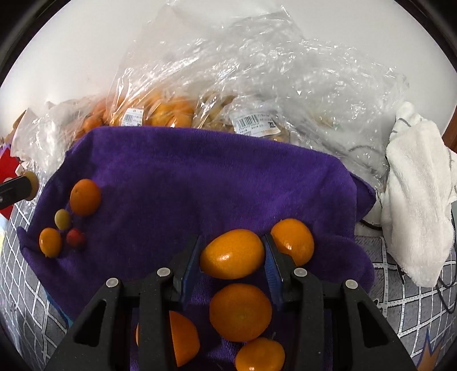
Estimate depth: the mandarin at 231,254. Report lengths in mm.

approx. 99 mm

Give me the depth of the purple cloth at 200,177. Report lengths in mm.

approx. 173 mm

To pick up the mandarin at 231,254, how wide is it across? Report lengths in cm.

approx. 4.1 cm

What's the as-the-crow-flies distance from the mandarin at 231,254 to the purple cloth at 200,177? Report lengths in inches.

approx. 3.8 in

